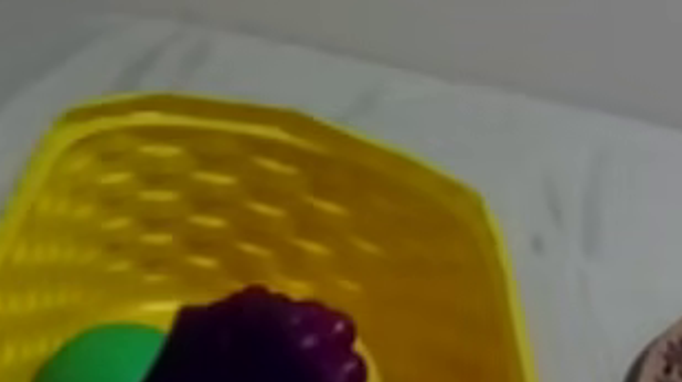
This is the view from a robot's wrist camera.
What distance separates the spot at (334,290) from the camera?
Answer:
39.3cm.
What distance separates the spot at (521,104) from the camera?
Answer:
65.8cm.
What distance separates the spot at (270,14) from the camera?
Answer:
65.5cm.
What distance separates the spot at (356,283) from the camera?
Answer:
38.8cm.
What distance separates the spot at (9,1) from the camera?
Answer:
65.1cm.
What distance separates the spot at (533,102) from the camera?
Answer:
66.6cm.
